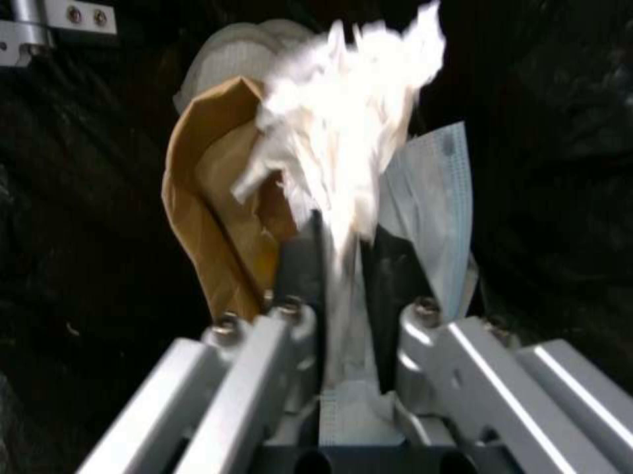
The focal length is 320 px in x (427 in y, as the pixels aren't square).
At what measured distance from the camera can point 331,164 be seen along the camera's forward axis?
0.383 ft

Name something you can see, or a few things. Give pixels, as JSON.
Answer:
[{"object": "tan cardboard tray", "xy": [211, 218]}, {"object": "pale blue mask", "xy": [436, 204]}, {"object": "crumpled white tissue", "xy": [343, 131]}]
